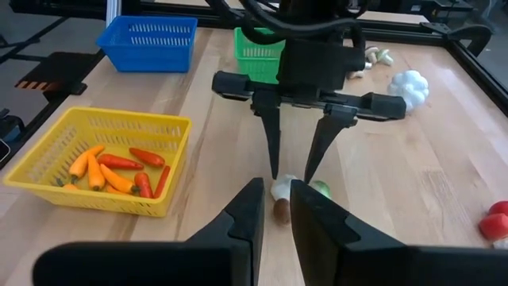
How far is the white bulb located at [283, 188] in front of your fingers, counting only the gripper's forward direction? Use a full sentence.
Depth-wise, along the approach, the white bulb located at [283, 188] lies in front of the fingers by 15 cm.
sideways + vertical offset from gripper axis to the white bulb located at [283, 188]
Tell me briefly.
It's 2 cm to the right and 9 cm down.
